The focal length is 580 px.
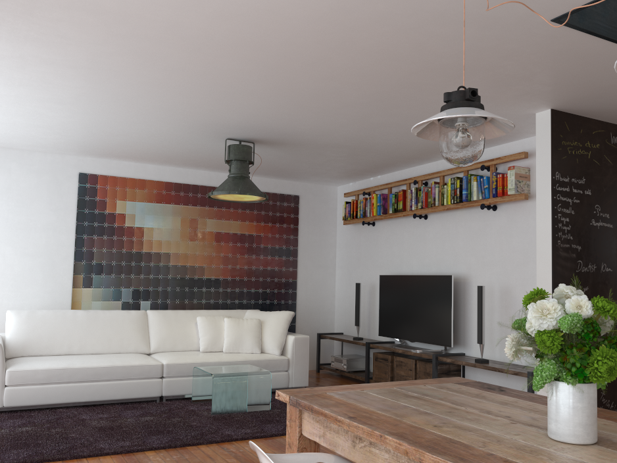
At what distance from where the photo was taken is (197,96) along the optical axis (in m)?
4.30

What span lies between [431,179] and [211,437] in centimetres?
348

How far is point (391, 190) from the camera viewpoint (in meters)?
6.81

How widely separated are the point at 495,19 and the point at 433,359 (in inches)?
138

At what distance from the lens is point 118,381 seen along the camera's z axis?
523 centimetres

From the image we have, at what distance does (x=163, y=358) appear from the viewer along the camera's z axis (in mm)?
5641

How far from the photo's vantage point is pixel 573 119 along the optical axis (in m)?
4.48

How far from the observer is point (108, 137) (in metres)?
5.62

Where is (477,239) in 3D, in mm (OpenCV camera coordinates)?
(1655, 81, 5694)

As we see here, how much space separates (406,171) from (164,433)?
3.97 metres

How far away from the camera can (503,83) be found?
385 centimetres

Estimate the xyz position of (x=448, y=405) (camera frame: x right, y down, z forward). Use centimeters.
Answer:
(51, 63, 210)

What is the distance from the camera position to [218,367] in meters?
5.37

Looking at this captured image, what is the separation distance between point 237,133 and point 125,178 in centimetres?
207

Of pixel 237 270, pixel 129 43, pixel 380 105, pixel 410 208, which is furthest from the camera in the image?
pixel 237 270

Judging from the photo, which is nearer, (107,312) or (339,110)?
(339,110)

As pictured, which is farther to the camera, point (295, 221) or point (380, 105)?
point (295, 221)

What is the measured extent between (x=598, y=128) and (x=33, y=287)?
223 inches

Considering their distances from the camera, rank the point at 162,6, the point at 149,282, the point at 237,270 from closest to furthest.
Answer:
the point at 162,6 → the point at 149,282 → the point at 237,270

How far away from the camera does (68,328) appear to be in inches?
221

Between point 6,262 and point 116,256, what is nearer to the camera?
point 6,262

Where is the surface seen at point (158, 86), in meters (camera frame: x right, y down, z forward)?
(-1.05, -1.02, 4.10)

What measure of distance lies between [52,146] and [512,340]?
5.60 metres
